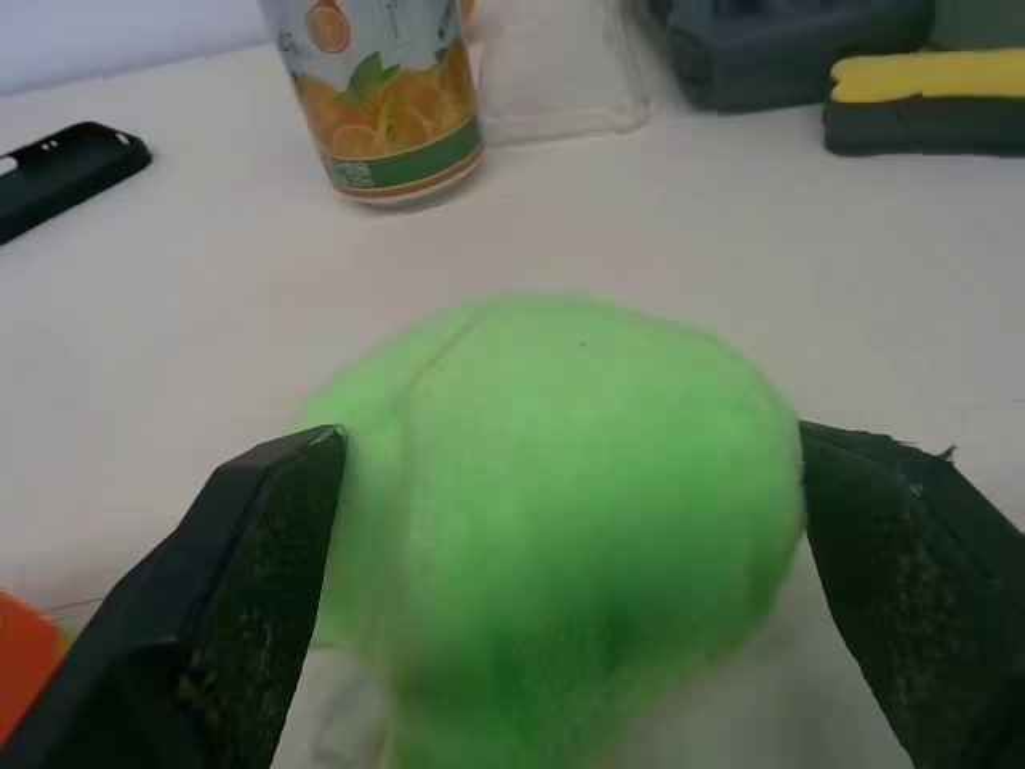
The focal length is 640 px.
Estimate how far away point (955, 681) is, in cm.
6.3
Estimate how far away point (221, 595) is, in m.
0.06
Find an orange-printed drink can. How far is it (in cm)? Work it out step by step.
Location: (377, 88)
Edges: (300, 104), (474, 90)
Size in pixels = √((474 − 300)² + (104 − 90)²) = 175 px
Real size ≈ 6.5 cm
Distance from the camera = focal length × real size / size in pixels = 640 × 6.5 / 175 = 23.8 cm
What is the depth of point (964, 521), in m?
0.07
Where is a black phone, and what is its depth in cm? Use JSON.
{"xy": [63, 161], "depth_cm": 33.0}
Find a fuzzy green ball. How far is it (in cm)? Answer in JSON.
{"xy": [553, 497], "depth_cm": 8.2}
